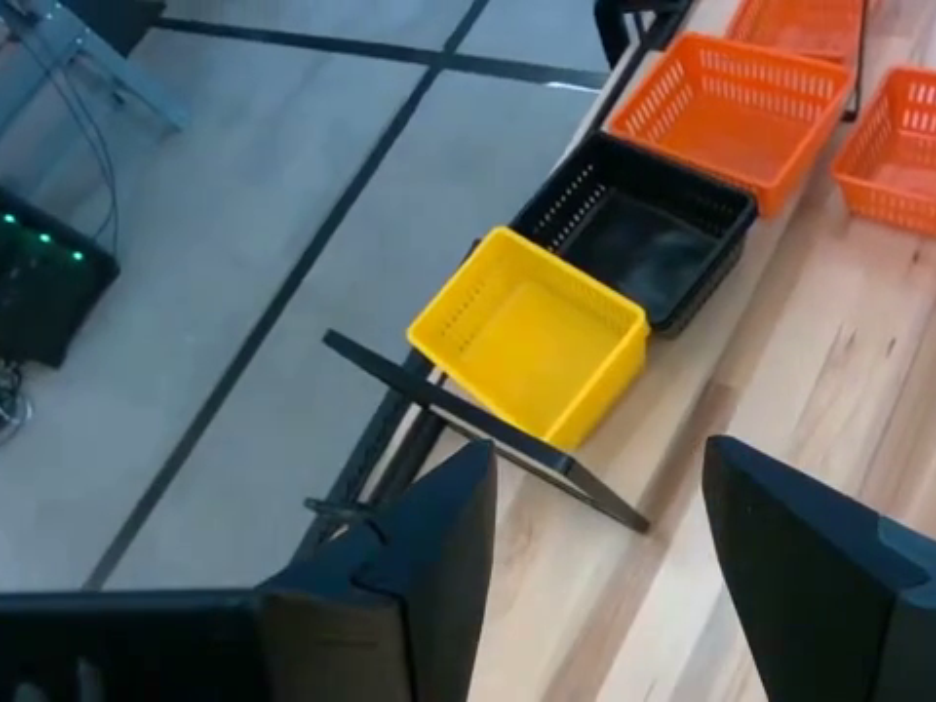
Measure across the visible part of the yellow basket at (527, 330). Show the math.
Actual size ≈ 16.0 cm
Edge pixels: (458, 269), (614, 401)
Size in the image = √((614 - 458)² + (401 - 269)²) = 204 px
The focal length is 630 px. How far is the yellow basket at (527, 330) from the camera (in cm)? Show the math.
Distance from the camera = focal length · actual size / size in the image = 630 · 16.0 / 204 = 49.4 cm
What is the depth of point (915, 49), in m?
0.56
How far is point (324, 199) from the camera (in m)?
2.14
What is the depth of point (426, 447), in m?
0.56
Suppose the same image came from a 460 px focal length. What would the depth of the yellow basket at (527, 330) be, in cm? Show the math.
Distance from the camera = focal length · actual size / size in the image = 460 · 16.0 / 204 = 36.1 cm
